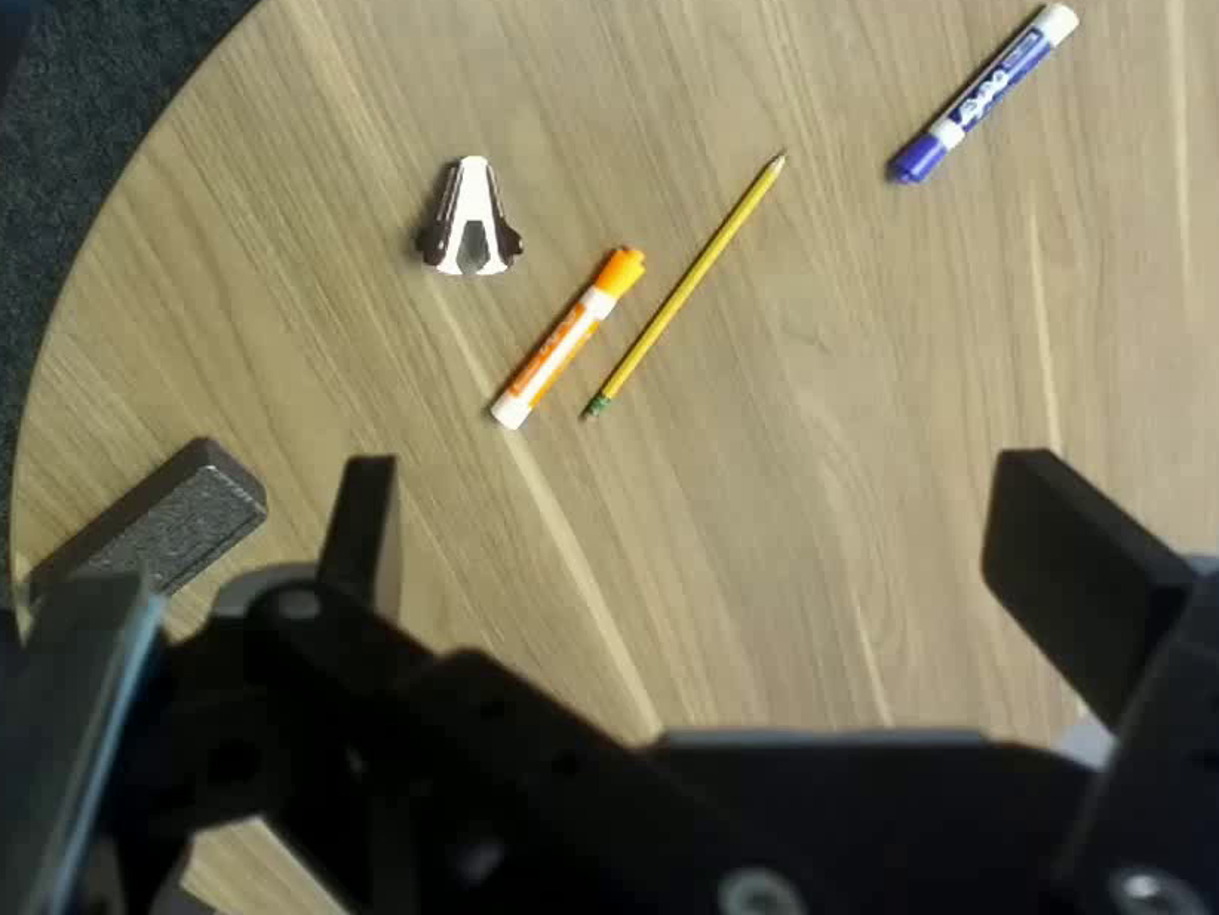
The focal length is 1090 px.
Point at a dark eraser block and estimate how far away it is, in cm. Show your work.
Location: (163, 521)
Edge pixels: (112, 504), (180, 588)
Size in the image = sqrt((180 - 112)**2 + (588 - 504)**2) = 108 px
Real size ~ 5.8 cm
Distance = focal length * real size / size in the image = 1090 * 5.8 / 108 = 58.5 cm
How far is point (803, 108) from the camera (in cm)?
57.3
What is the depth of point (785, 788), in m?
0.09
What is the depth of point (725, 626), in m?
0.75
